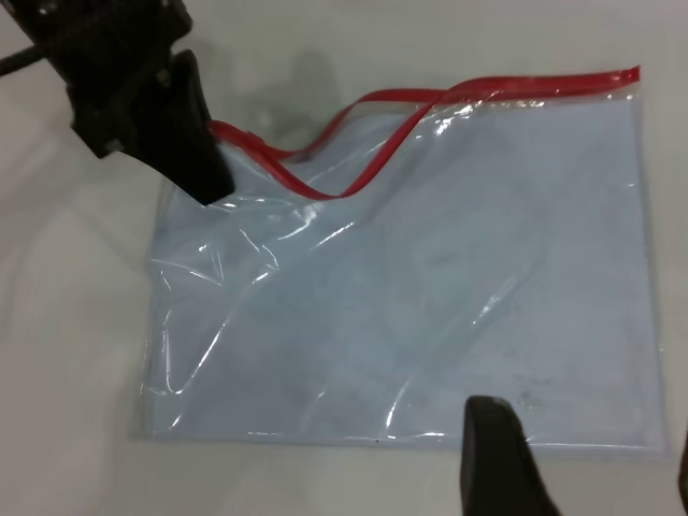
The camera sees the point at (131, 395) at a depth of 421 millimetres.
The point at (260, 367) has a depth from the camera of 407 millimetres.
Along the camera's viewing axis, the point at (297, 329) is 409 millimetres out.
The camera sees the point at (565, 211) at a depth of 399 millimetres.
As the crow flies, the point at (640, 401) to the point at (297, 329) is 200 millimetres.
